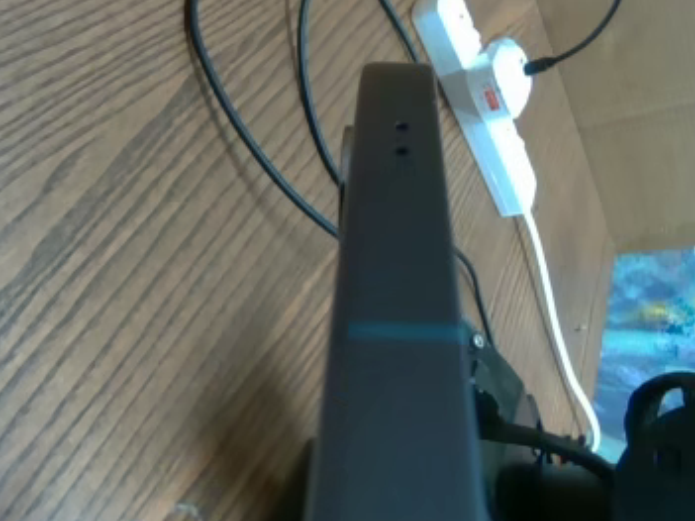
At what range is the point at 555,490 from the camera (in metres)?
0.220

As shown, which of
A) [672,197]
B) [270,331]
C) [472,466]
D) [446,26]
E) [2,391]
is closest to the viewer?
[472,466]

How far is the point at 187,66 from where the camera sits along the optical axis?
29.0 cm

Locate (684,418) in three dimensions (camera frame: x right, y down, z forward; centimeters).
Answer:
(8.9, 4.2, 16.9)

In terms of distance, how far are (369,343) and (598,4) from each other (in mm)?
821

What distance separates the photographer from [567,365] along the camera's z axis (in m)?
0.656

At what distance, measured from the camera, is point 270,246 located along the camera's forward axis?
32.1 centimetres

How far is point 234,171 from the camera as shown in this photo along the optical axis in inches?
12.06

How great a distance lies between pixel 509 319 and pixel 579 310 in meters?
0.220

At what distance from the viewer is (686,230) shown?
89.8 cm

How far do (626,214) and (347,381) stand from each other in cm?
94.1

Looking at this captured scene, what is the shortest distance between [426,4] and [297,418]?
326 millimetres

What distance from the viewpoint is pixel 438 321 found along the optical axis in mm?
78

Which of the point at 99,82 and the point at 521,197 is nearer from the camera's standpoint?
the point at 99,82

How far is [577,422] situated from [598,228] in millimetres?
321

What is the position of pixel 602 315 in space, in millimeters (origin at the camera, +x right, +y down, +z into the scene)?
(333, 72, 837)

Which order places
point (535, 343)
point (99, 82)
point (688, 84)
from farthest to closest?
point (688, 84) → point (535, 343) → point (99, 82)

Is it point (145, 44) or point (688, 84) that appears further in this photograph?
point (688, 84)

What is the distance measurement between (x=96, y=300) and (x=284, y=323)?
0.106 meters

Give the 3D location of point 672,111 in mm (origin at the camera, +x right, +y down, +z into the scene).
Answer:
(413, -189, 808)

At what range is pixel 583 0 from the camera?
775 millimetres

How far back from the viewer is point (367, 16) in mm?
432

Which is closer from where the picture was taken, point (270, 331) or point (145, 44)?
point (145, 44)
